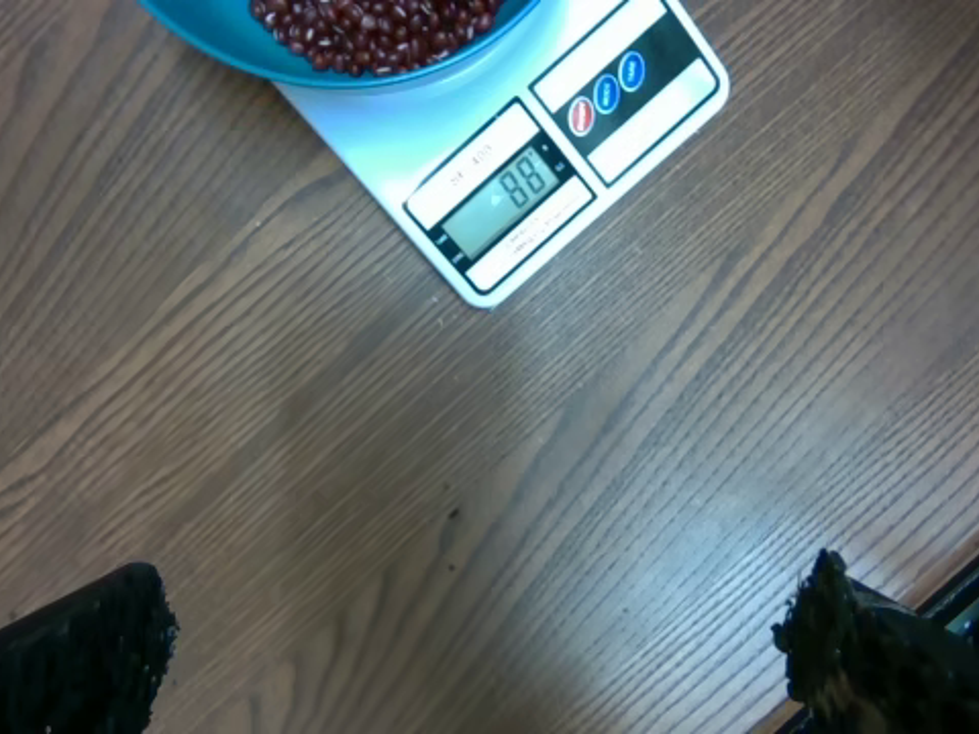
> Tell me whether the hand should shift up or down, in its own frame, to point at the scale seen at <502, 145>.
up
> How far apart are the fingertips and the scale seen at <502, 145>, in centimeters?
22.8 cm
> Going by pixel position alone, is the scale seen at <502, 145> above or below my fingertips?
above
